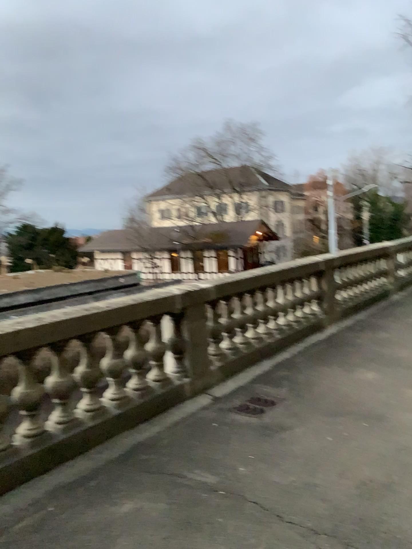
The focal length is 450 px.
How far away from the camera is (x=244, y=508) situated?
2.59 m

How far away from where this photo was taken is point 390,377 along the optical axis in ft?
15.1

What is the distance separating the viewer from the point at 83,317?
341 cm

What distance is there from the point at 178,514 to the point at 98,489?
0.65 metres

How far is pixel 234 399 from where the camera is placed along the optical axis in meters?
4.46

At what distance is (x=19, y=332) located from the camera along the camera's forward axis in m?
3.04

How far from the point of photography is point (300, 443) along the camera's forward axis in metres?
3.32

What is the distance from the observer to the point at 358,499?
2562mm

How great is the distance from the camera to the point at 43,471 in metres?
3.18

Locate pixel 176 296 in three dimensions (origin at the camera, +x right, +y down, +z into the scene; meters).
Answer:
(-0.27, 0.26, 4.22)

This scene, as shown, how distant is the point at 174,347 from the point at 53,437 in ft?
4.54

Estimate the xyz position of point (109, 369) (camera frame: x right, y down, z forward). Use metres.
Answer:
(-0.78, 0.82, 3.69)

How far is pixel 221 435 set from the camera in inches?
143

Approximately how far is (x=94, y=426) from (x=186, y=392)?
1116 millimetres

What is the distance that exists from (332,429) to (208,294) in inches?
68.0

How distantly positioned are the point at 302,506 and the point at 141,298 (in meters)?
2.07

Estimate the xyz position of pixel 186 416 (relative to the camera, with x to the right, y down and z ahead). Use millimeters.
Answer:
(-165, 1326, 4078)
